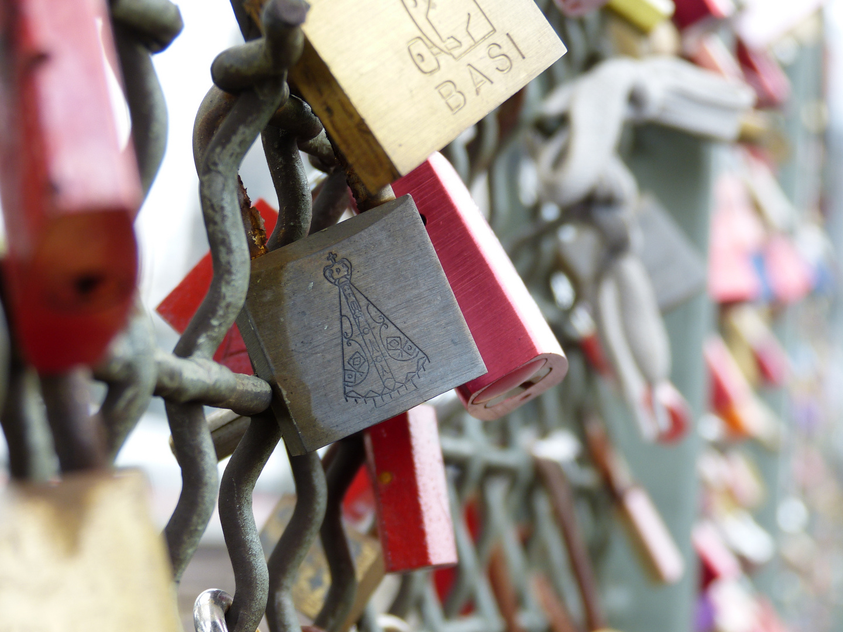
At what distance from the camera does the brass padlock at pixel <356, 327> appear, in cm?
20cm
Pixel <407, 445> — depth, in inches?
9in
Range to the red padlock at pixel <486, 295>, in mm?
219mm
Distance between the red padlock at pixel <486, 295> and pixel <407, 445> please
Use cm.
4cm
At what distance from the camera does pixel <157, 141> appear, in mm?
175mm
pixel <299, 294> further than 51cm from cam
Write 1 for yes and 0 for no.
0
